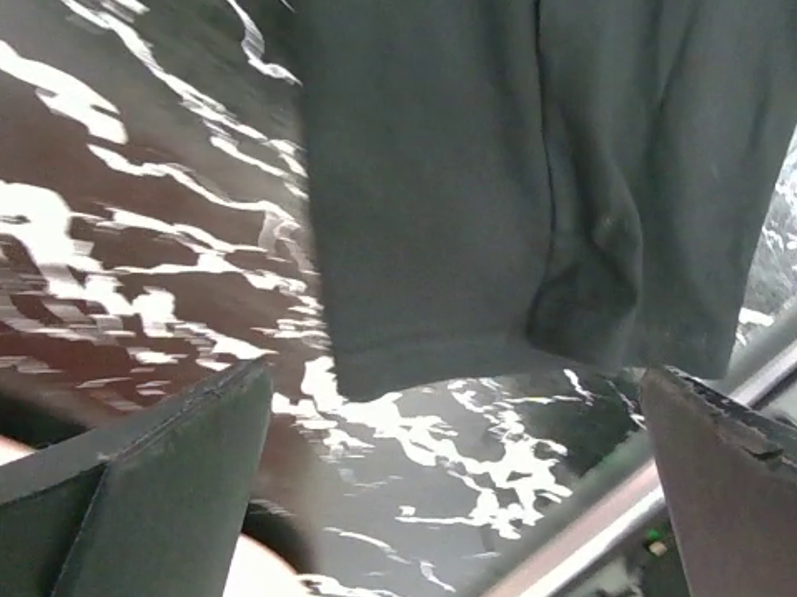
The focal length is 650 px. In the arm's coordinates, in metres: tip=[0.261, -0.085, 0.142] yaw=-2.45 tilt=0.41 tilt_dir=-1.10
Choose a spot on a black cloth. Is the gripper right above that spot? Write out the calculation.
Black cloth: pixel (556, 83)
Where the gripper would land: (431, 205)
Offset right in the image ≈ 0.046 m
Offset up in the image ≈ 0.048 m
Image right, in the arm's axes = (cos(yaw), sin(yaw)) = (cos(-2.45), sin(-2.45)) = (-0.770, -0.638)
Image up, in the arm's axes = (-sin(yaw), cos(yaw)) = (0.638, -0.770)
Move = offset right × image right + offset up × image up = 0.046 × (-0.770, -0.638) + 0.048 × (0.638, -0.770) = (-0.005, -0.066) m
New position = tip + move = (0.261, -0.085) + (-0.005, -0.066) = (0.256, -0.151) m
Length of the move = √((-0.005)² + (-0.066)²) = 0.066 m
Lined up (within 0.02 m)? 0.066 ≥ 0.02, so no
